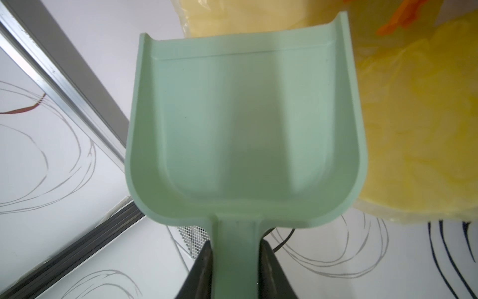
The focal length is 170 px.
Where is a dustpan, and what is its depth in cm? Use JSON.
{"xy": [242, 123], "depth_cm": 12.6}
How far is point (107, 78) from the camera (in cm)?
28.0
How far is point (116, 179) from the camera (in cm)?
35.0
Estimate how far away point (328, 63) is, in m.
0.118
